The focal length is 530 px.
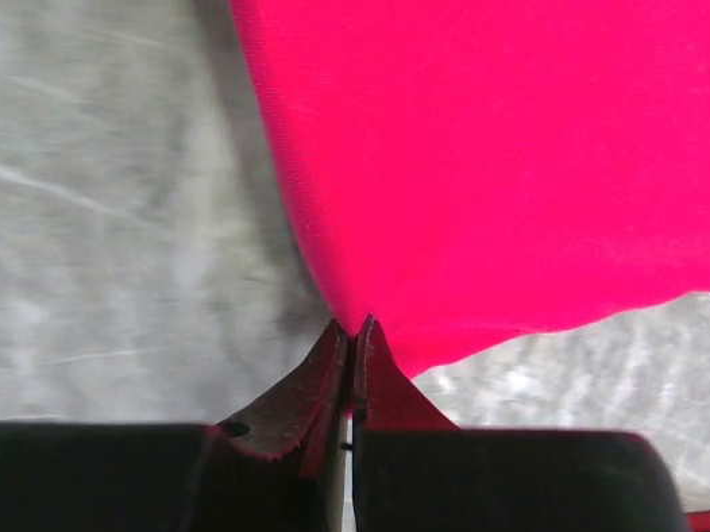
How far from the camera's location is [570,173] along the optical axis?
160mm

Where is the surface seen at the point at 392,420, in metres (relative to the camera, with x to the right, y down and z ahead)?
(0.006, 0.023, 0.079)

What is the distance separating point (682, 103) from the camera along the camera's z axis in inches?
6.23

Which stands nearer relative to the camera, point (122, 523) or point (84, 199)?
point (122, 523)

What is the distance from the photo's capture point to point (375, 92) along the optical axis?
13.7 centimetres

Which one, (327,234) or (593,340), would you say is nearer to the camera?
(327,234)

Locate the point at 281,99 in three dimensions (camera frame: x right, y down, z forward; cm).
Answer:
(-1.8, -4.1, 13.2)

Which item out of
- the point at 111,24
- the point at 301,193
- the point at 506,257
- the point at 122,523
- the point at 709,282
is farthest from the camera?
the point at 709,282

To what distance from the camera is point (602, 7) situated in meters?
0.140

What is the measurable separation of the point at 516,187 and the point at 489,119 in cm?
2.3

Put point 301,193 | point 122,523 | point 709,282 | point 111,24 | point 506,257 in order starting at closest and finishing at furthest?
point 122,523
point 111,24
point 301,193
point 506,257
point 709,282

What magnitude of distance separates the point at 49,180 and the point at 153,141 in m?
0.026

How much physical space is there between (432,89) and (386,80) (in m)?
0.013

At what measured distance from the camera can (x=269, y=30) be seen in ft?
0.411

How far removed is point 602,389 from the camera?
219 mm

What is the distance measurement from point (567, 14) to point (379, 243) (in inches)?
3.15

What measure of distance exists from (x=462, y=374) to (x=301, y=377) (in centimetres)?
10.7

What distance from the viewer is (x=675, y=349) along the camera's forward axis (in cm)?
22.2

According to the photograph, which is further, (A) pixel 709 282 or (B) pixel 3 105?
(A) pixel 709 282

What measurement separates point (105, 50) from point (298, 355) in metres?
0.099

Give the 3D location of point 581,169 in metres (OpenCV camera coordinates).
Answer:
(0.069, -0.030, 0.160)

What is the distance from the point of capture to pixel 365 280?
15.7 centimetres

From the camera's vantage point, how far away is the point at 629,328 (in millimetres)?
209
